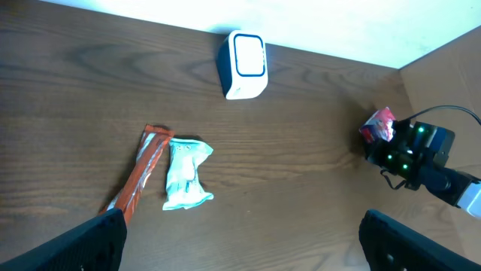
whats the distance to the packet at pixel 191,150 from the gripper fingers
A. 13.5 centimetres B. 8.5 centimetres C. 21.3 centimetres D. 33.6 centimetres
D
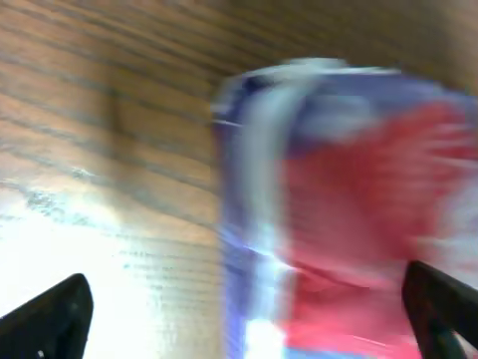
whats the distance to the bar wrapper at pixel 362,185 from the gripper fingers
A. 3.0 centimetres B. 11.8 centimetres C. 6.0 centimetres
B
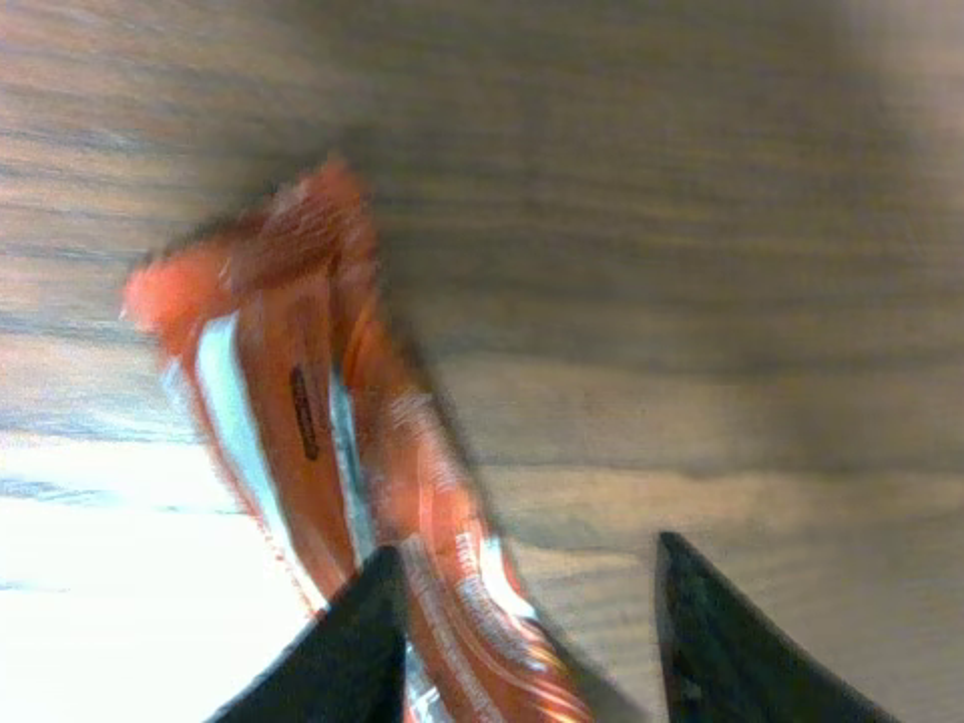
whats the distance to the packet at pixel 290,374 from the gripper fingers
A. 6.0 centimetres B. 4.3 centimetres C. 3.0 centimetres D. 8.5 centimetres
A
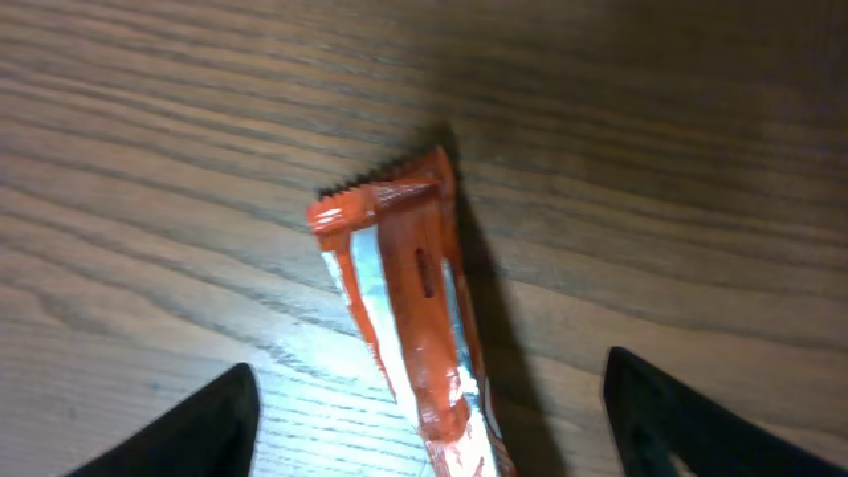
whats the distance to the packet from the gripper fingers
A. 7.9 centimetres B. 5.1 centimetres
B
